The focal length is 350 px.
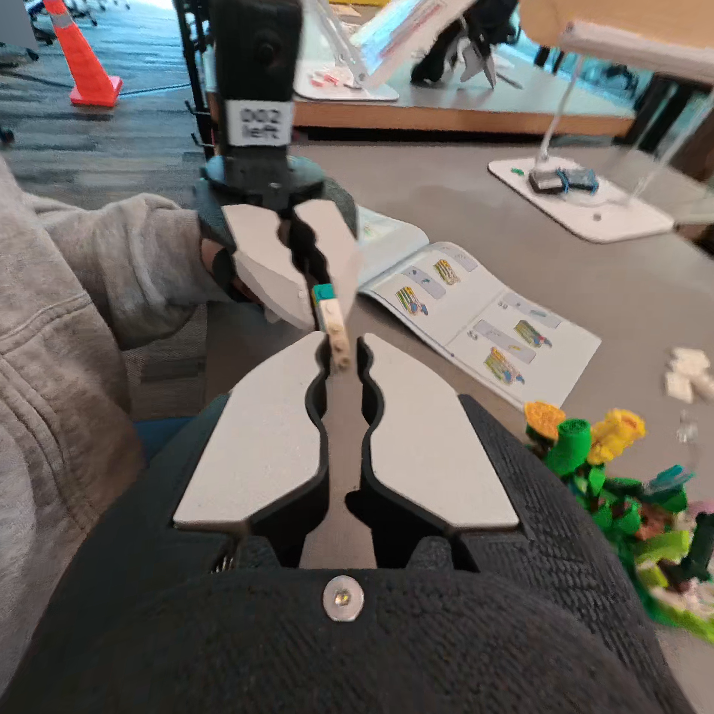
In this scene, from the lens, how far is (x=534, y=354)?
30.0cm

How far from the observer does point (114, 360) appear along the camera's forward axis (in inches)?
9.99

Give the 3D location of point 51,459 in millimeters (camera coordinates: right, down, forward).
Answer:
(-171, 57, 187)

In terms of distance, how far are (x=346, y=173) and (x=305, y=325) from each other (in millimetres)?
411

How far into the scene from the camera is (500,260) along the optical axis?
386mm

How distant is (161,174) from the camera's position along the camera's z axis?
74.84 inches

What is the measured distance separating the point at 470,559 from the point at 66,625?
0.06 meters

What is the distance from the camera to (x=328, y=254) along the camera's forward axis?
174mm

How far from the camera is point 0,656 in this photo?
0.460 feet

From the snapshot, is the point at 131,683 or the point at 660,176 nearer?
the point at 131,683

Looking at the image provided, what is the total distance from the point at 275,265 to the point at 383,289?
0.17 meters

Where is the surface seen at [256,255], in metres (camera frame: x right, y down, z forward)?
(-0.049, -0.050, 0.166)

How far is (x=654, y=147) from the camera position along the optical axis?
192.3 cm

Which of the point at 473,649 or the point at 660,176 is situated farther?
the point at 660,176

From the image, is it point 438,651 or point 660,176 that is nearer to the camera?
point 438,651

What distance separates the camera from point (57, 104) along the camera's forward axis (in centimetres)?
238.1

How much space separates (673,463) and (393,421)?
0.27 m

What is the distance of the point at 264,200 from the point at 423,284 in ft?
0.56

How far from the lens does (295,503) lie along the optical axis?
6.7 cm

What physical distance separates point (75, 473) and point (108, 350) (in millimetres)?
87

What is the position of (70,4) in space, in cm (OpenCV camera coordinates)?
(-326.1, -400.5, 382.3)
